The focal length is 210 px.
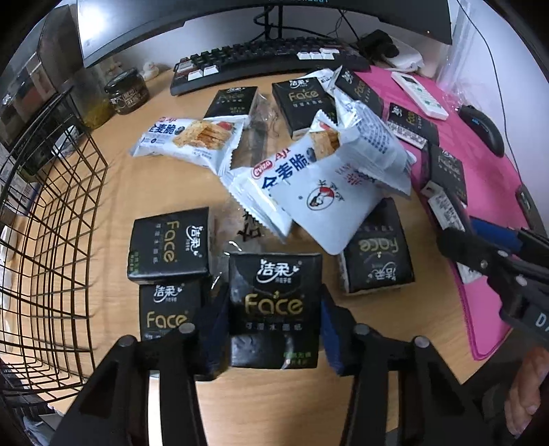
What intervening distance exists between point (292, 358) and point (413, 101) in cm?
31.1

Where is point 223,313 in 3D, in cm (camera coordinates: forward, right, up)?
(9.1, -2.2, -3.7)

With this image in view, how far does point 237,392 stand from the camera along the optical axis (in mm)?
97

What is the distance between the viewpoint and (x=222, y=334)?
0.086 m

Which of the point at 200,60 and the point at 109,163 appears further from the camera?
the point at 200,60

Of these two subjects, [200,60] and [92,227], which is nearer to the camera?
[92,227]

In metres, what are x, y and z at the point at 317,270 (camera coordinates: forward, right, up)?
(0.102, 0.023, -0.019)

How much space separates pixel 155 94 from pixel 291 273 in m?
0.323

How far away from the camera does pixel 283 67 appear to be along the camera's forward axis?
0.210 m

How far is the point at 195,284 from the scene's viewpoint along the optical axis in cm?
10.4

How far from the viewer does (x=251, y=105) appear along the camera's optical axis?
163 mm

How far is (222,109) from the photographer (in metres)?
0.164

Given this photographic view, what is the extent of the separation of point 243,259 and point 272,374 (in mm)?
68

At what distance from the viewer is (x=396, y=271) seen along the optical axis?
101mm

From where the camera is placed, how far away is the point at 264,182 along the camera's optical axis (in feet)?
0.377

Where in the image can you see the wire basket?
(51, 240)

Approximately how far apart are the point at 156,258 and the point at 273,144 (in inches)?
4.80

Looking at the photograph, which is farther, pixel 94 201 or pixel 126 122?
pixel 126 122
